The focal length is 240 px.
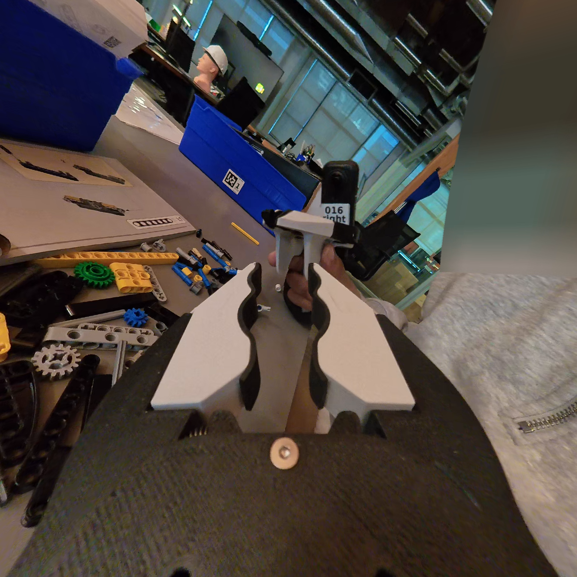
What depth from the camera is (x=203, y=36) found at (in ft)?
16.151

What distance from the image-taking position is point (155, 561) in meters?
0.038

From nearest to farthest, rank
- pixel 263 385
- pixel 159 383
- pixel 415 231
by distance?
pixel 159 383, pixel 263 385, pixel 415 231

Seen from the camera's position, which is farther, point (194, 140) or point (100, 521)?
point (194, 140)

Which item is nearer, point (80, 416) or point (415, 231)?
point (80, 416)

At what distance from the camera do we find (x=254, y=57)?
15.981 ft

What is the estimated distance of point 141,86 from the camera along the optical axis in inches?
115.43

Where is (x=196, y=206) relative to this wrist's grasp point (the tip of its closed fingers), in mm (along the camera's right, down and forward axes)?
(-137, -107, 206)

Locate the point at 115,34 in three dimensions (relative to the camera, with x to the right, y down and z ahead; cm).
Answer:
(-14.7, -21.6, 20.6)

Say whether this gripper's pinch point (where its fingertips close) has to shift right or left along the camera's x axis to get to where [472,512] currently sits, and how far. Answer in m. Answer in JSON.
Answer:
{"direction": "right", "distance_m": 0.032}

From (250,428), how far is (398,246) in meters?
2.499

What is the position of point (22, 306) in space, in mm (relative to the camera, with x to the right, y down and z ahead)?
(-132, 9, 120)

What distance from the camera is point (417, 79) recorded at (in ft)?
12.411

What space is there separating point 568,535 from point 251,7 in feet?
25.133

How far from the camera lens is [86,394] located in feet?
0.382

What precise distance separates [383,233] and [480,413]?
95.48 inches

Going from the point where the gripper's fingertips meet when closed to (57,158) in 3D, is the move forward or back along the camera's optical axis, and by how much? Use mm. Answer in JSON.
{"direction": "forward", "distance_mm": 70}

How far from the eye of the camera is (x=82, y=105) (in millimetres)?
226

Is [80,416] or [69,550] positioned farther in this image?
[80,416]

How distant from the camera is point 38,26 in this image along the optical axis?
166 mm

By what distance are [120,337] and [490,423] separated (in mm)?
254

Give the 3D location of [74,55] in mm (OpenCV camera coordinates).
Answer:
(-170, -185, 193)

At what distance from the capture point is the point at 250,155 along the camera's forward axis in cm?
45.4

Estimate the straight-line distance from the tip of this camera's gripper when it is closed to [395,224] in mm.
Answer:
2521

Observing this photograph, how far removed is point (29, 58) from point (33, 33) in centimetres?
1.7

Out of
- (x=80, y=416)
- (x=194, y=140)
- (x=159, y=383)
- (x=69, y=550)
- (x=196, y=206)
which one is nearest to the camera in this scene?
(x=69, y=550)
